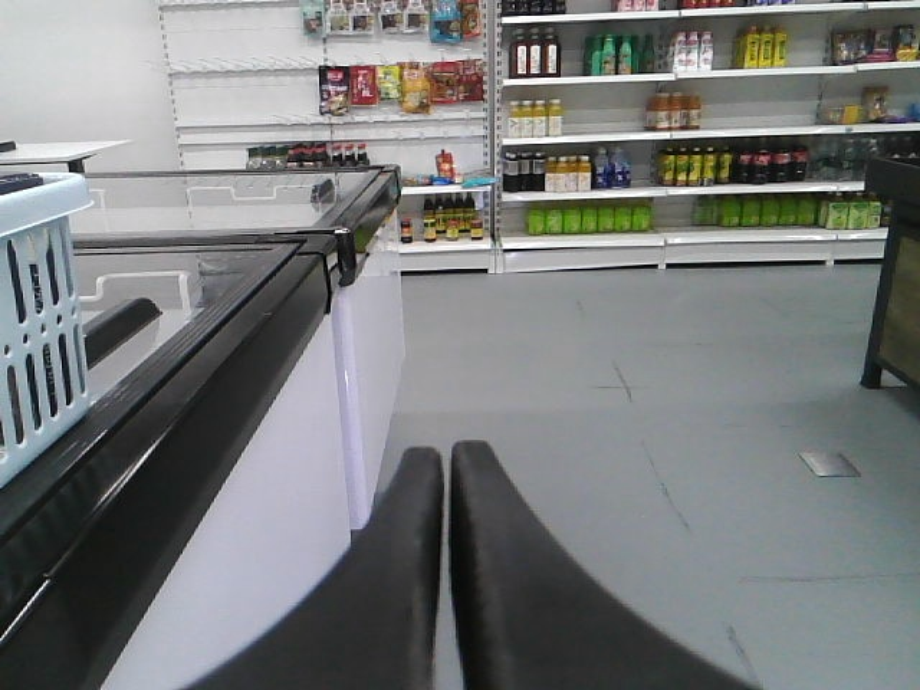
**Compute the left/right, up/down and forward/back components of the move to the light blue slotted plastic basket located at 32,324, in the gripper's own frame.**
8.6 inches to the left, 3.0 inches down, 10.4 inches forward.

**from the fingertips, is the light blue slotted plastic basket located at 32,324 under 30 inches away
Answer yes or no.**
Yes.

